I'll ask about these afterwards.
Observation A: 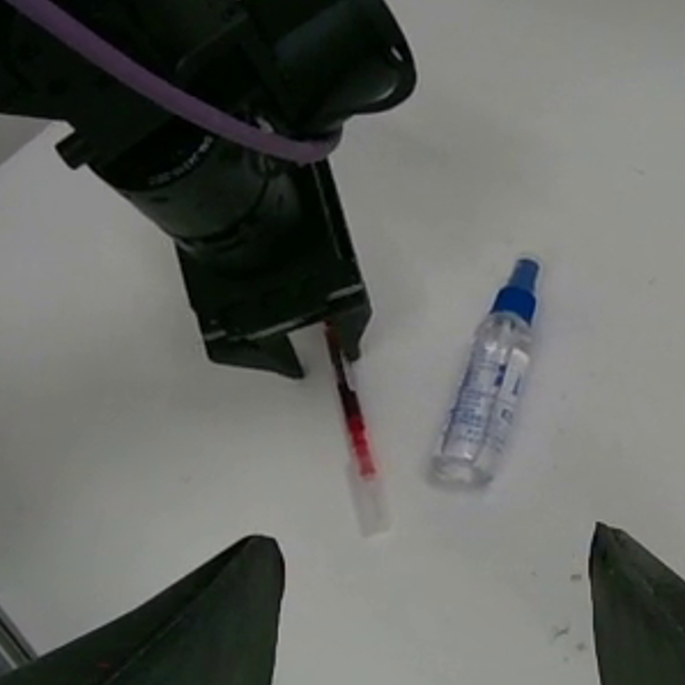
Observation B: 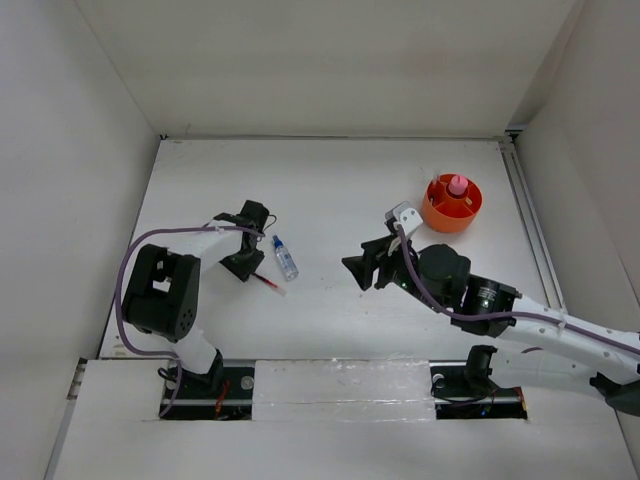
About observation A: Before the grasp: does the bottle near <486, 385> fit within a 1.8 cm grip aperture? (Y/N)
N
